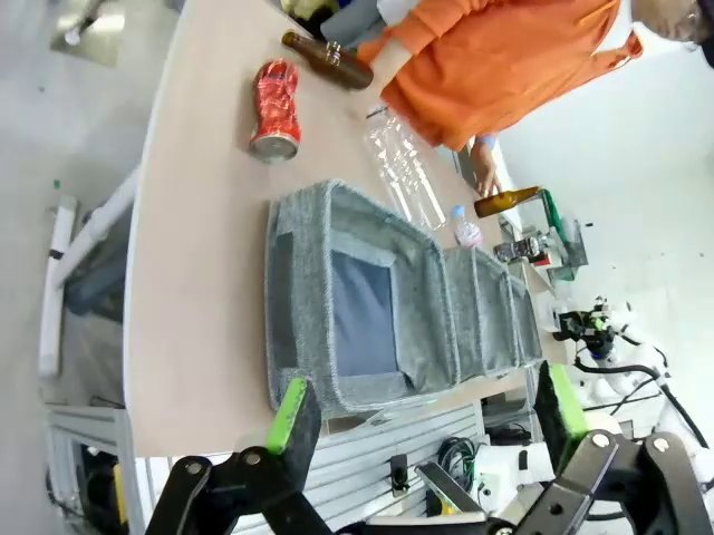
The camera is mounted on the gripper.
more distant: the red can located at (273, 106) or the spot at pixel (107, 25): the spot at pixel (107, 25)
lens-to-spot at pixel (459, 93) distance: 32 inches
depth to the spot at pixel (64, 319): 35 inches
